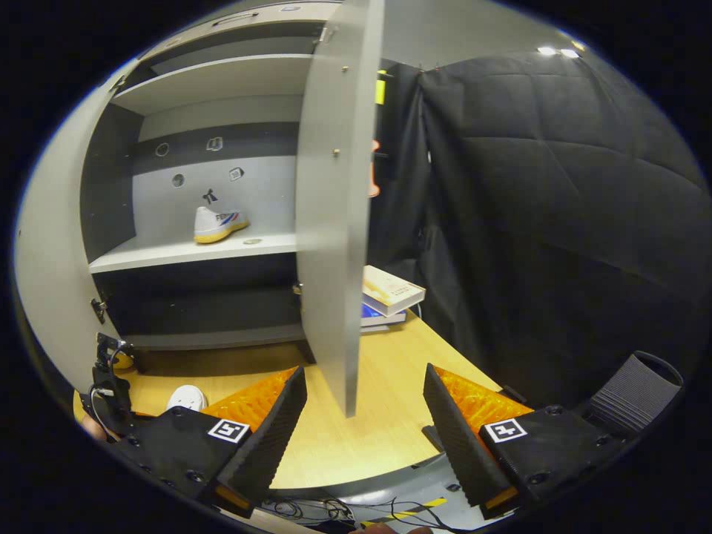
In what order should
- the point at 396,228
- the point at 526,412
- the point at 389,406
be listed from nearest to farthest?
1. the point at 526,412
2. the point at 389,406
3. the point at 396,228

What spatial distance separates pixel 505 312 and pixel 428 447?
64.7 centimetres

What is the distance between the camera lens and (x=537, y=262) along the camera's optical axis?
22.91 inches

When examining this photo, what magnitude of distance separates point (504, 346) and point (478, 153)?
0.852m

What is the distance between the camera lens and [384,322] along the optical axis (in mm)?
698

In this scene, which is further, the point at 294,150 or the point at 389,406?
the point at 294,150

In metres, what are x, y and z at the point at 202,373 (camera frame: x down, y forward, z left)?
(0.273, 0.404, 0.359)

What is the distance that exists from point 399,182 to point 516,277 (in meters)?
0.697

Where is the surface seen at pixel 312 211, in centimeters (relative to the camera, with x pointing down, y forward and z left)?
(-7.1, 25.8, 5.0)

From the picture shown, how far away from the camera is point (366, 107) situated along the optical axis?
12.3 centimetres

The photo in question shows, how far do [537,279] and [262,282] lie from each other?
2.792ft

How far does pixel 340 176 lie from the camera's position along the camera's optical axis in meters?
0.162

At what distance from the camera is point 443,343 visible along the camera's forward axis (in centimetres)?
62.5

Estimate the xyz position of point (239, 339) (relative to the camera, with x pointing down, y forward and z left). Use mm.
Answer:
(159, 404, 231)

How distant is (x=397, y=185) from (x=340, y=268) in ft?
3.186

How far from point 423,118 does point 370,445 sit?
1.388m

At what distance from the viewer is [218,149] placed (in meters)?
0.492

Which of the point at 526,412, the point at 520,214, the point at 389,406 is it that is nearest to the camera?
the point at 526,412

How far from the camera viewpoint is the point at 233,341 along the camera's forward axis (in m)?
0.394

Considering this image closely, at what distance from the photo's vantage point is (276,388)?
0.109 metres

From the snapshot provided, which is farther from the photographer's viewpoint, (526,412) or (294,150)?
(294,150)

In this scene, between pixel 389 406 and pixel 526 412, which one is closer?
pixel 526 412

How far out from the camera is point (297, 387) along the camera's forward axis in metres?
0.122
